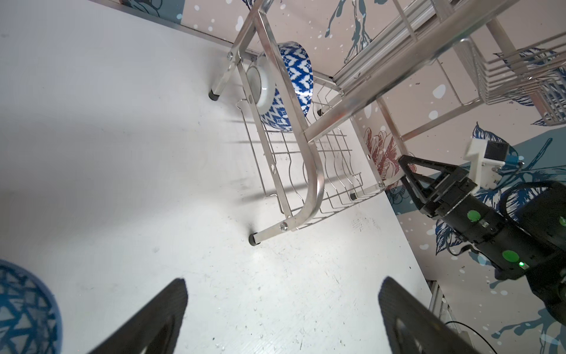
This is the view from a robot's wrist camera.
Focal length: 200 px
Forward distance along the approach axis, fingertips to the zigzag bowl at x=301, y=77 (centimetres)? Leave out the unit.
20.8
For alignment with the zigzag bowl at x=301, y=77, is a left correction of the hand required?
no
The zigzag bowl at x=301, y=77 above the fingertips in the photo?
yes
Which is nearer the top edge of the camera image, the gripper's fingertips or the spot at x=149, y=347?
the gripper's fingertips
